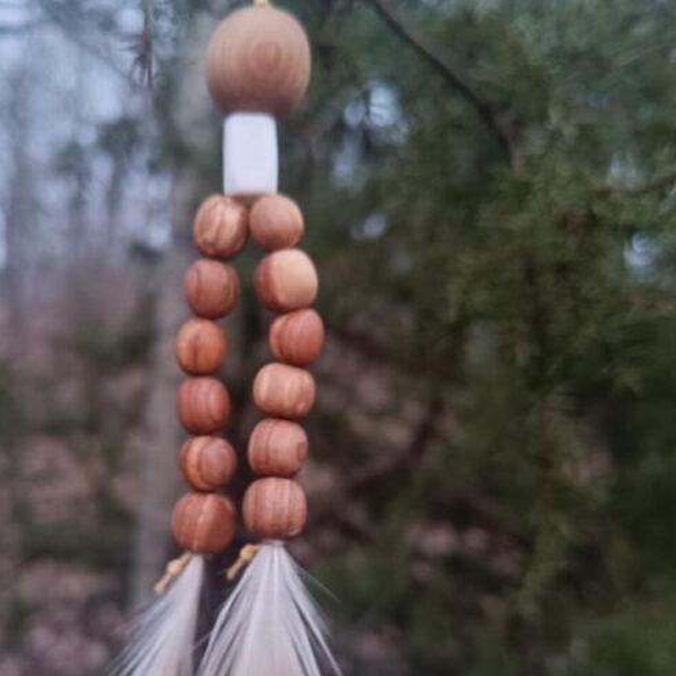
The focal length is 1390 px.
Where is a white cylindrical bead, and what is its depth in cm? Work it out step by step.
Pixel: (250, 154)
Edges: (249, 196), (250, 113)
Size in the image = √((250 − 249)² + (196 − 113)²) = 83 px
Actual size ≈ 1.6 cm
Depth = focal length × actual size / size in the image = 1390 × 1.6 / 83 = 26.8 cm
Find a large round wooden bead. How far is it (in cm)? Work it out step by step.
Pixel: (258, 61)
Edges: (242, 111), (275, 9)
Size in the image = √((275 − 242)² + (111 − 9)²) = 107 px
Actual size ≈ 2.0 cm
Depth = focal length × actual size / size in the image = 1390 × 2.0 / 107 = 26.0 cm
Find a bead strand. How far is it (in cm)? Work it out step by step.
Pixel: (200, 386)
Edges: (200, 553), (217, 195)
Size in the image = √((217 − 200)² + (553 − 195)²) = 358 px
Actual size ≈ 7.0 cm
Depth = focal length × actual size / size in the image = 1390 × 7.0 / 358 = 27.2 cm
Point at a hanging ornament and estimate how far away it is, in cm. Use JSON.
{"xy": [269, 600], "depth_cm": 26.4}
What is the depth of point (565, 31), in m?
0.327
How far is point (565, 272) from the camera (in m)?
0.294
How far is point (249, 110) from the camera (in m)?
0.265
